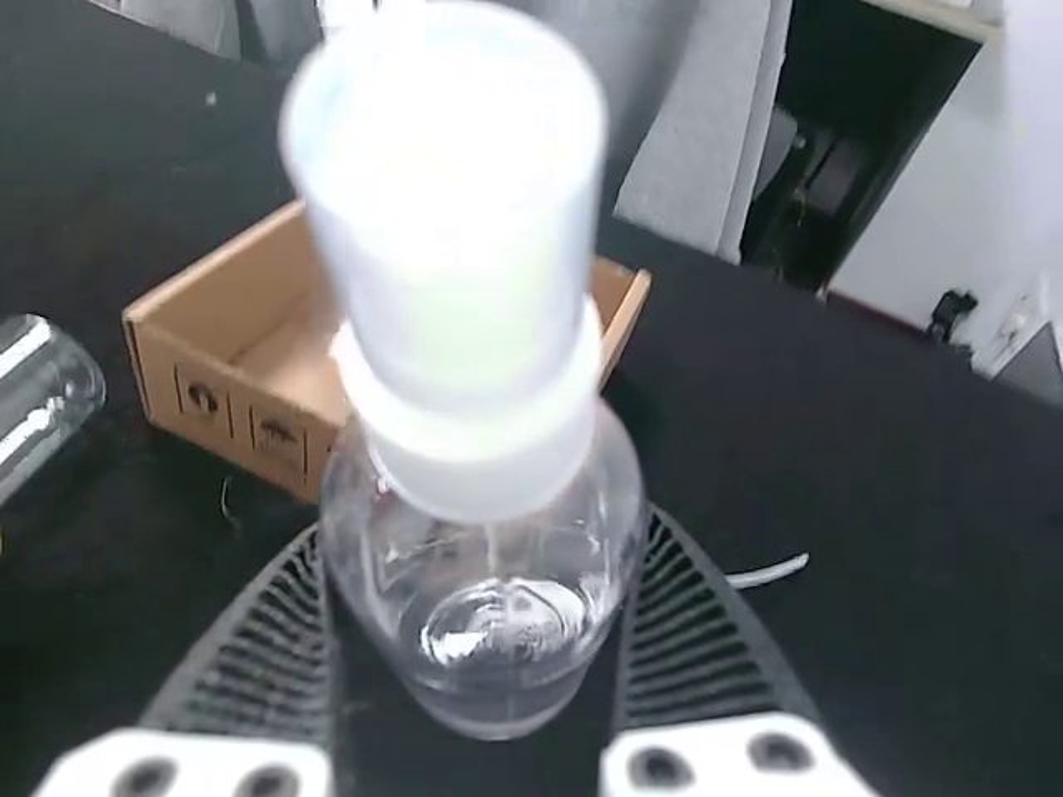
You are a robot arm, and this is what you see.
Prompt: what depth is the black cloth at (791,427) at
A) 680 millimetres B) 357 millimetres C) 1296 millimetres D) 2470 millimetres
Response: B

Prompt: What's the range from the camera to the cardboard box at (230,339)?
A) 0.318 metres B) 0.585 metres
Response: A

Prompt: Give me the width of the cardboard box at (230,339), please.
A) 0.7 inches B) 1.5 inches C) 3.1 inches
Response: C

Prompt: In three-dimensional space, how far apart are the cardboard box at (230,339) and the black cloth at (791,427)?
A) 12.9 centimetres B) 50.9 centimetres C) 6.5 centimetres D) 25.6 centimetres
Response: D

